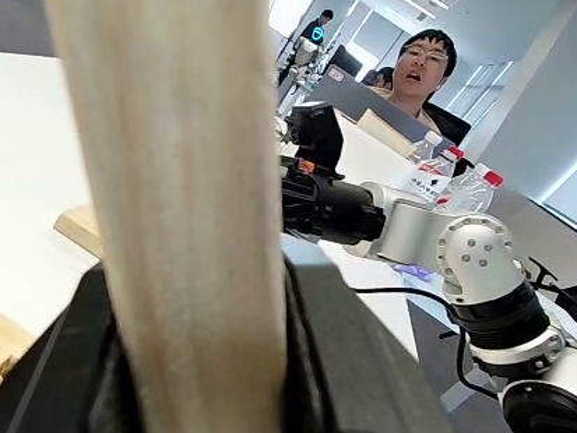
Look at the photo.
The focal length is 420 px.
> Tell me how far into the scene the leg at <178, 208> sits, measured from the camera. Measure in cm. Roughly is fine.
roughly 5 cm
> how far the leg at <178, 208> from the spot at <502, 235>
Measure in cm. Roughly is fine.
roughly 34 cm
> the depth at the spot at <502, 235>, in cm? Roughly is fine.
roughly 35 cm
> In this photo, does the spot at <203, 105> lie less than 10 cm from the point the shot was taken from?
yes
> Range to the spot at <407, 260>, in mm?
roughly 351 mm
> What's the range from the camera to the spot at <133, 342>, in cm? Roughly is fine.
roughly 6 cm
